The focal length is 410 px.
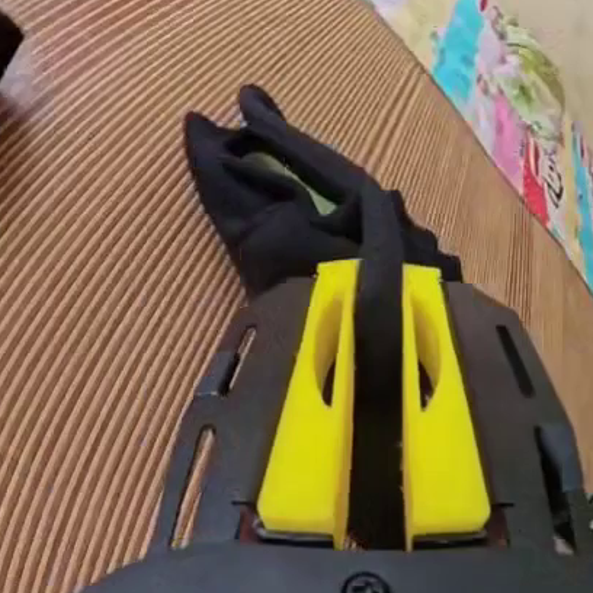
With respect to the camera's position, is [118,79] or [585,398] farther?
[585,398]

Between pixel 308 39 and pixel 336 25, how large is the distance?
7.7 centimetres

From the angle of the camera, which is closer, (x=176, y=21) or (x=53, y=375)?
(x=53, y=375)

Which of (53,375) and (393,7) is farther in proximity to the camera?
(393,7)

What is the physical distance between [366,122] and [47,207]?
374 millimetres

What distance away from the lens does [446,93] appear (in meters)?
0.629

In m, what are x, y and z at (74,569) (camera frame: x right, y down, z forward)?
(-0.146, 0.166, 0.207)

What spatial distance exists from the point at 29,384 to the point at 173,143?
210mm

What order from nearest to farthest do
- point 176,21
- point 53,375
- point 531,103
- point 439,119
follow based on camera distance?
point 53,375, point 176,21, point 439,119, point 531,103

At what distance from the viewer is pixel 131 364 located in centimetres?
26.7

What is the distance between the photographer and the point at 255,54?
1.284 ft

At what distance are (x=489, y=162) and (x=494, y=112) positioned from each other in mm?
213

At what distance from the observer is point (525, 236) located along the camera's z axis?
2.217 ft

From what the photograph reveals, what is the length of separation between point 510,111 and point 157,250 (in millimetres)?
934

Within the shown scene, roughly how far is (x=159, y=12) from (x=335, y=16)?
27.2cm

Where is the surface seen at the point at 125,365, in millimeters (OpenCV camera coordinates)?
(-115, 46, 264)

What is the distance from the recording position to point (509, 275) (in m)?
0.600

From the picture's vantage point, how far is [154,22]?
1.078 feet

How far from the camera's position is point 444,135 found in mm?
584

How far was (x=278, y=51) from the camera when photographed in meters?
0.413

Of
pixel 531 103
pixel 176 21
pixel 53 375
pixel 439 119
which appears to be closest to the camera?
pixel 53 375

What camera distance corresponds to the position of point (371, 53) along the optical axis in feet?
1.705

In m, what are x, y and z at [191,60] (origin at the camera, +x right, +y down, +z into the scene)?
(-0.108, -0.216, 0.344)
